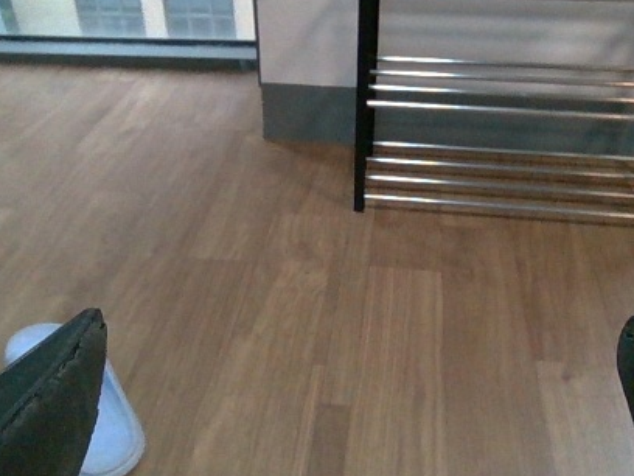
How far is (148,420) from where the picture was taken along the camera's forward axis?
698mm

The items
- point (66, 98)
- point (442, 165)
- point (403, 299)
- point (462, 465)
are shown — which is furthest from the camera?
point (66, 98)

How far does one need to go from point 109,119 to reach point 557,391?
1038mm

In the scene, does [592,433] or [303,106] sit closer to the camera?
[592,433]

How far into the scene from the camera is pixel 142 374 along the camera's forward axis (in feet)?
2.454

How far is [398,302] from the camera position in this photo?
834 mm

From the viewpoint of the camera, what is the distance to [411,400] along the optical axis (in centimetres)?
71.1

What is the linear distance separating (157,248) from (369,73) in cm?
41.0

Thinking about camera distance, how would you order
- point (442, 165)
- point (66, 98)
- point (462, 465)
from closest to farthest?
point (462, 465), point (442, 165), point (66, 98)

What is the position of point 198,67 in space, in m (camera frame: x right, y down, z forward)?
(-0.310, -0.444, 1.586)

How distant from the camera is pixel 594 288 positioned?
2.789ft

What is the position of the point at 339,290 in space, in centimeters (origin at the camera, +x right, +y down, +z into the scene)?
(3.1, 7.0, 85.6)

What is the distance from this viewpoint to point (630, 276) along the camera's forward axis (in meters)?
0.870

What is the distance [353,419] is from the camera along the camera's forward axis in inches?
27.37

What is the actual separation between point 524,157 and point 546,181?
8.4 cm

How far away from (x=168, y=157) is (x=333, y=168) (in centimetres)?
31.8

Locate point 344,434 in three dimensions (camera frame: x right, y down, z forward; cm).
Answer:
(2.9, 21.0, 68.0)

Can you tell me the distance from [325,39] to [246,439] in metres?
0.693

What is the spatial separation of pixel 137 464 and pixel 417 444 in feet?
0.960

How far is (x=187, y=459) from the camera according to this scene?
26.02 inches

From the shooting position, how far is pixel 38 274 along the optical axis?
0.899m

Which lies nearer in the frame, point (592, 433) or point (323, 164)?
point (592, 433)

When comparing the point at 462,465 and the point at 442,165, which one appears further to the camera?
the point at 442,165
